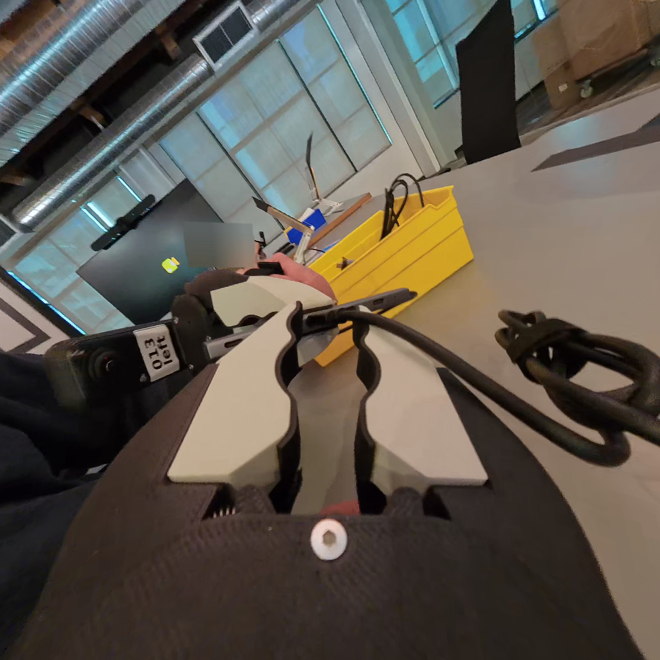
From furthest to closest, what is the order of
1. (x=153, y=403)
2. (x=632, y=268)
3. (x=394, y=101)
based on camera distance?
(x=394, y=101)
(x=153, y=403)
(x=632, y=268)

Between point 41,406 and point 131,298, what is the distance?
3.903 metres

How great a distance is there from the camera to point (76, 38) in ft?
7.418

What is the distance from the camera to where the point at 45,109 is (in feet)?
8.285

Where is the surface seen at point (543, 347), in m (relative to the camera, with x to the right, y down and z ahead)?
(0.063, 0.005, 0.087)

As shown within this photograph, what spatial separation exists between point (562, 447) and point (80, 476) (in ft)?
1.480

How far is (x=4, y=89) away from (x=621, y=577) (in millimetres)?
3837

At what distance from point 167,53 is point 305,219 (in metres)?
3.672

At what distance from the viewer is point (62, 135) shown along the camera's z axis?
371.0 cm

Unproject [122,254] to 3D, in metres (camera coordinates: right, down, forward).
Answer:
(-2.405, -0.875, 3.439)

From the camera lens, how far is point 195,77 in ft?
11.921

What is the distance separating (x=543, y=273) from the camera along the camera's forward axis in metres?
0.304

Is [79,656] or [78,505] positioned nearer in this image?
[79,656]

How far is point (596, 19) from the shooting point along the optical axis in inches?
99.93

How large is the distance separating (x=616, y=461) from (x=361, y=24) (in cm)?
582.4

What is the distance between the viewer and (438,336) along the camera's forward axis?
329 millimetres

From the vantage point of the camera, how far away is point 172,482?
0.061 m

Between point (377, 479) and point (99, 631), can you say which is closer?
point (99, 631)

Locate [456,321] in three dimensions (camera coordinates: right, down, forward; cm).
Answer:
(14.1, -0.9, 33.0)

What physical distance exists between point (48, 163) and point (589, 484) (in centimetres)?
567.9

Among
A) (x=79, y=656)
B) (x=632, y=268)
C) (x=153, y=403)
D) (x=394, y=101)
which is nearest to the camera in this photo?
(x=79, y=656)

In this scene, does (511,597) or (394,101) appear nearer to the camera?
(511,597)

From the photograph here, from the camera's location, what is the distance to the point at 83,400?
17.2 centimetres
